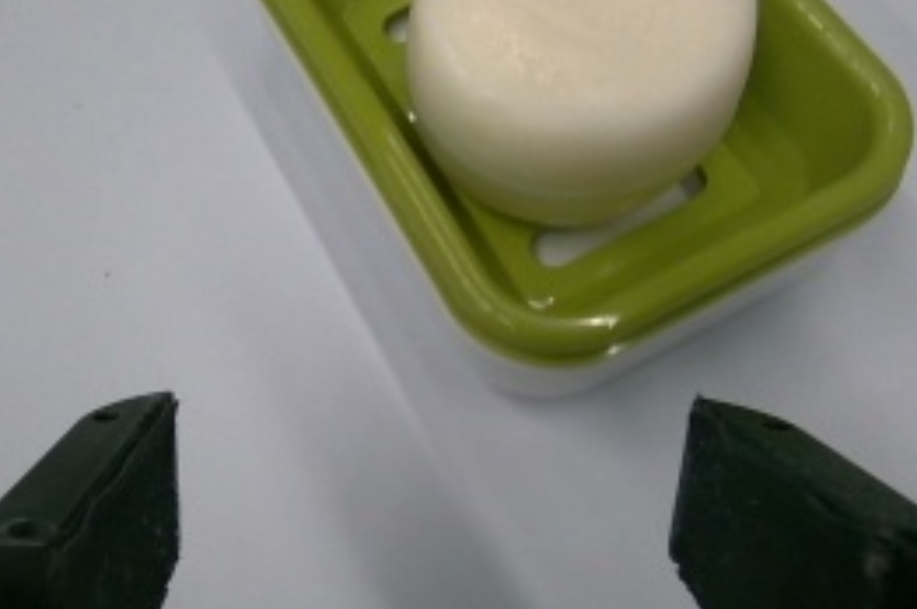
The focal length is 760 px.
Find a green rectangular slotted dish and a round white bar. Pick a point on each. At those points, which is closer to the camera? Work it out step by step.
Green rectangular slotted dish: at (820, 159), depth ≈ 15.3 cm
Round white bar: at (579, 75), depth ≈ 13.2 cm
Depths: 13.2 < 15.3
Closer: round white bar
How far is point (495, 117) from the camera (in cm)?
13.7
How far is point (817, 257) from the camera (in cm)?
16.7
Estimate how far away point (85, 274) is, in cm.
18.5
